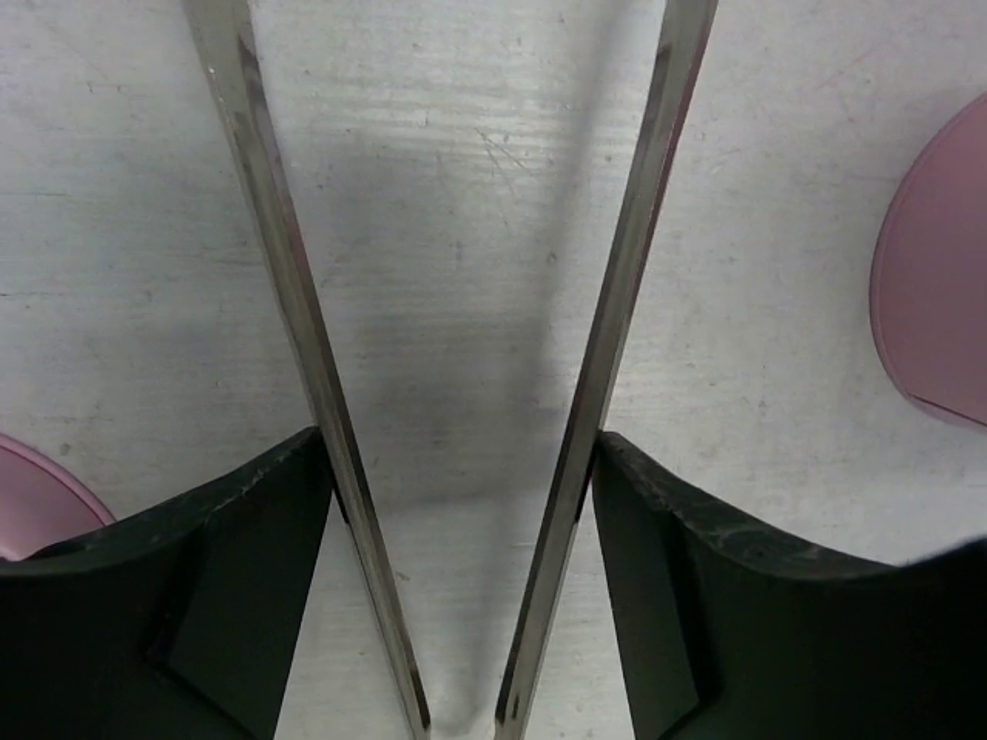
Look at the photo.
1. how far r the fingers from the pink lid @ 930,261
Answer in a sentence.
I'd put it at 128 millimeters.
